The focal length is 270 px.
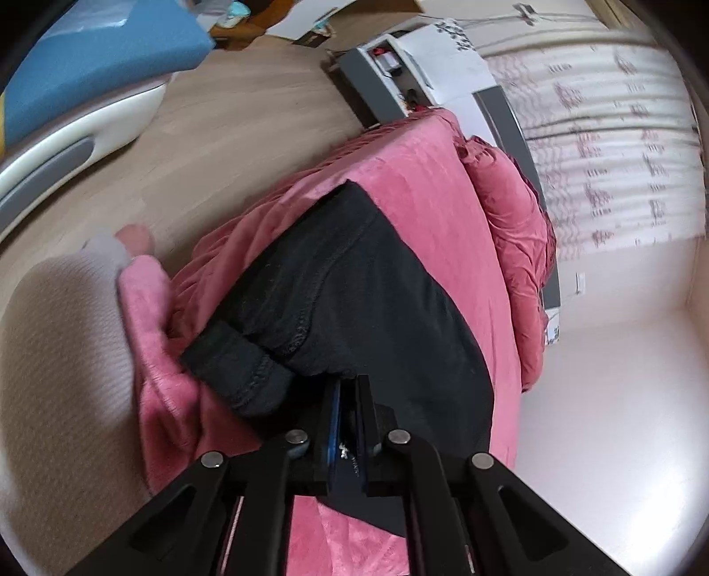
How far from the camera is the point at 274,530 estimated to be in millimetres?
41

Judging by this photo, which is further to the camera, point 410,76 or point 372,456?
point 410,76

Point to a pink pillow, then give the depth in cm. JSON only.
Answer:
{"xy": [518, 231], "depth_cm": 104.5}

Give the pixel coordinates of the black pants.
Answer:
(363, 288)

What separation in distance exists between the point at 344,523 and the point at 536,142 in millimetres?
2037

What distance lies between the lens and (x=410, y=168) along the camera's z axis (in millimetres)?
414

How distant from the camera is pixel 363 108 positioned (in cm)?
136.4

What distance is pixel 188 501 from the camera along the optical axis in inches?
1.86

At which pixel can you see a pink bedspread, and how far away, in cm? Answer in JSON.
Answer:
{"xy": [425, 169], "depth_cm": 47.8}

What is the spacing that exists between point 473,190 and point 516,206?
255 mm

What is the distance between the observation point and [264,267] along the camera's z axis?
0.132 meters

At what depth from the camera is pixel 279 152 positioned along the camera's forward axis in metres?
0.812

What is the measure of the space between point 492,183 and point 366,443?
3.872ft

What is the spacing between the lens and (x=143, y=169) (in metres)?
0.452

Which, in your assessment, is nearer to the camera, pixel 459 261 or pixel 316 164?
pixel 459 261

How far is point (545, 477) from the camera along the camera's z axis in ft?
4.421

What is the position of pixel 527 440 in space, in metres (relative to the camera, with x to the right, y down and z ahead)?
(1.464, 1.083, 1.693)

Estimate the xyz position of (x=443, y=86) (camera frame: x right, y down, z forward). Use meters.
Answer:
(0.581, -1.369, 1.197)

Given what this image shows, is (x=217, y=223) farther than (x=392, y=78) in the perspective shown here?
No

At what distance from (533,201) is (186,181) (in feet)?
4.753
